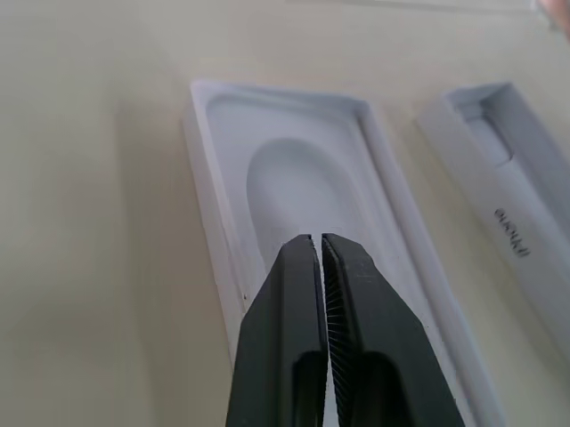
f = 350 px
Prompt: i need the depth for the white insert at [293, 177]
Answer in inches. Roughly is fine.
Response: 6

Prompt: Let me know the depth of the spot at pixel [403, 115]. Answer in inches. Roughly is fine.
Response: 8

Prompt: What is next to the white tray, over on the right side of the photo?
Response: A white open box with dark lettering on its side is next to the tray.

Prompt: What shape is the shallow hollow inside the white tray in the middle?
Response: The hollow is a rounded oval.

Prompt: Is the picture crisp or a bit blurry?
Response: A bit blurry and hazy

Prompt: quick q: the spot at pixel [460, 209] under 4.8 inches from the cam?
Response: No

